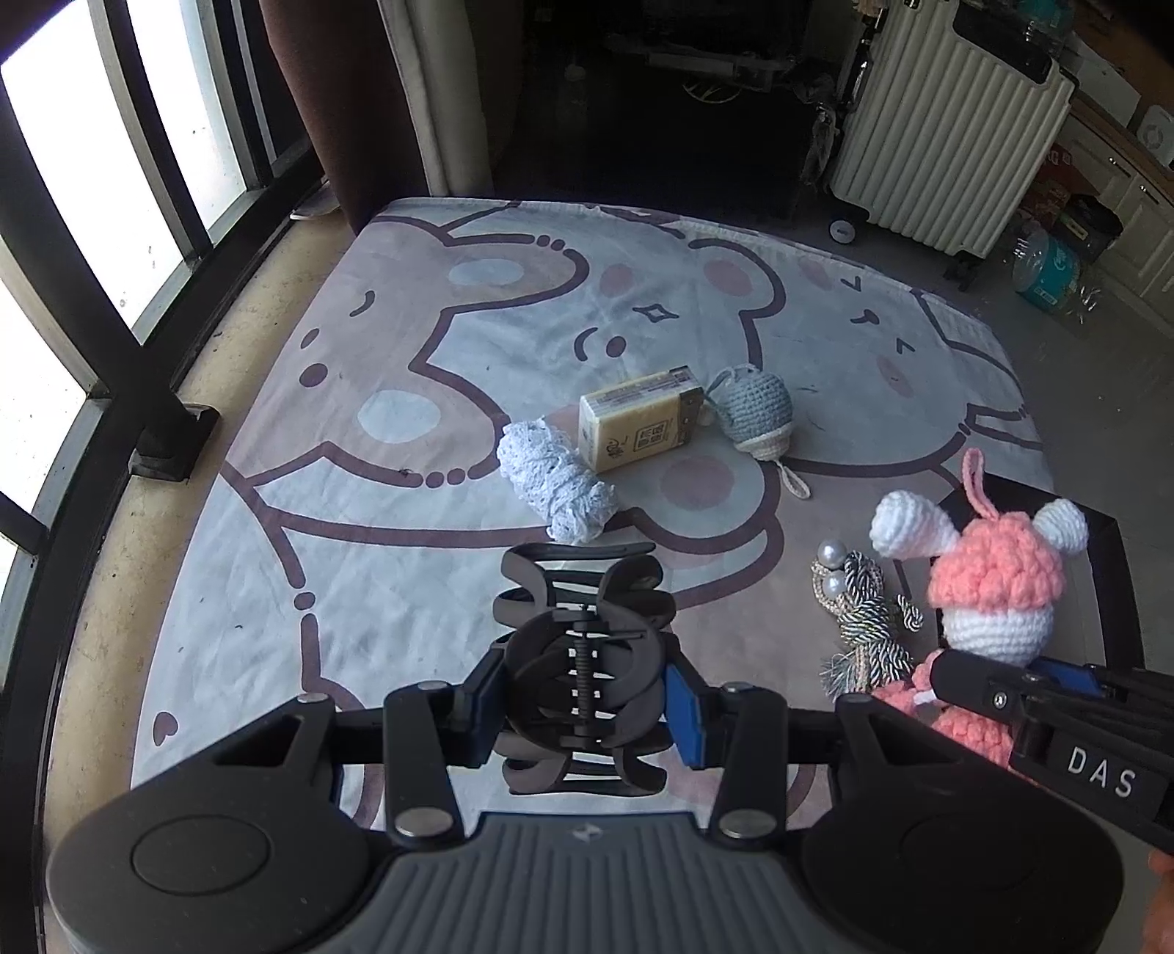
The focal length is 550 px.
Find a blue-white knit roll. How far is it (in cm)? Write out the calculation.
Location: (558, 481)
Edges: (505, 429), (601, 532)
Apparent span = sqrt((601 - 505)^2 + (532 - 429)^2) = 141 px
Physical span: about 8.4 cm
Distance = focal length * physical span / apparent span = 550 * 8.4 / 141 = 32.8 cm
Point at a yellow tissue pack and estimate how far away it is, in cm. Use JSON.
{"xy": [639, 426], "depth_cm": 32.5}
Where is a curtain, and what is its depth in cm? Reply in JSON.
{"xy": [331, 96], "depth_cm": 32.7}
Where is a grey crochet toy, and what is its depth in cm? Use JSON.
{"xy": [756, 412], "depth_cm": 33.4}
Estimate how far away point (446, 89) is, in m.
0.365
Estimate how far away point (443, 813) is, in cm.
6.3
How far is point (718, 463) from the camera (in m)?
0.365
